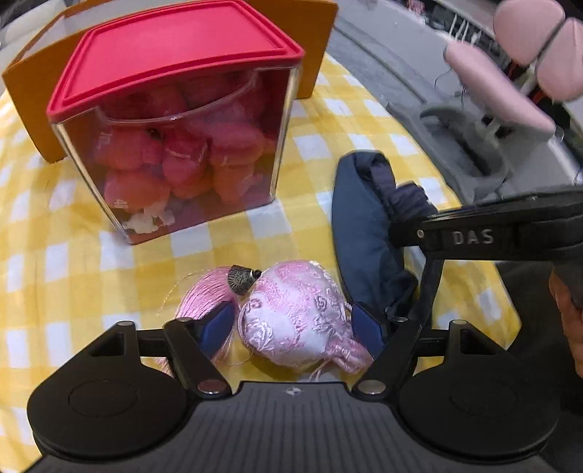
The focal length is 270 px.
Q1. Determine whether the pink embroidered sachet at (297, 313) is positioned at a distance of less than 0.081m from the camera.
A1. No

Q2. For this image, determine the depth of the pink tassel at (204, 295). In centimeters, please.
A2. 15.1cm from the camera.

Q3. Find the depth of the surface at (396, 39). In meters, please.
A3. Roughly 1.227m.

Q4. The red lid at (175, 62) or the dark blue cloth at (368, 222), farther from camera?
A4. The dark blue cloth is farther.

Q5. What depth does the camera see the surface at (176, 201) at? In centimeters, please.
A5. Depth: 15.4cm.

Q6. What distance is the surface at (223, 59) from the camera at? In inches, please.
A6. 3.6in from the camera.

